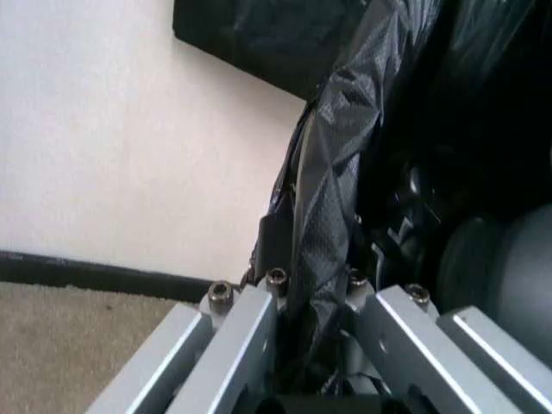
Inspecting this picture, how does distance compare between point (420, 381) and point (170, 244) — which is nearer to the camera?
point (420, 381)

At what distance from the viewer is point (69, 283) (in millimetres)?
534

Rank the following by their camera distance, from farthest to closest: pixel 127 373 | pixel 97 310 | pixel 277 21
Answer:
pixel 97 310, pixel 277 21, pixel 127 373

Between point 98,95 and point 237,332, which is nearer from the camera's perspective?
point 237,332

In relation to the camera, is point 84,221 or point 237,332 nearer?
point 237,332

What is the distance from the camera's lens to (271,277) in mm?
99

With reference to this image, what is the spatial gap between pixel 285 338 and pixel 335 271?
2.3 centimetres

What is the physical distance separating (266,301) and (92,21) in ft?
1.37

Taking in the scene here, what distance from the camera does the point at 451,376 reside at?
61mm

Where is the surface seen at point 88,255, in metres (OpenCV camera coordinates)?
(-0.350, 0.065, 0.519)

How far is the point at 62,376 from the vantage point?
0.44 metres

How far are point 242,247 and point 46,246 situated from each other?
354 millimetres

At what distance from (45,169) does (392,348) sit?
536 mm

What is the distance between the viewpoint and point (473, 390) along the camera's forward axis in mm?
58

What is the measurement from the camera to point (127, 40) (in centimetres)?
37.7

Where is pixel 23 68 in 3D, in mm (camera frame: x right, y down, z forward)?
(-336, -141, 369)

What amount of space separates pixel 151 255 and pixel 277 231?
0.50m

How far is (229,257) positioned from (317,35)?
14.16 inches

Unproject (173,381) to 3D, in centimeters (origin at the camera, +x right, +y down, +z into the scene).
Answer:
(-2.5, 3.2, 6.9)

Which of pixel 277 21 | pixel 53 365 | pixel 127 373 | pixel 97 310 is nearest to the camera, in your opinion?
pixel 127 373

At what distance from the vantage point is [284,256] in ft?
0.36

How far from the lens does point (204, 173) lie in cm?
49.2

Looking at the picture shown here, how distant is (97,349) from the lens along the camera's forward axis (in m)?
0.49
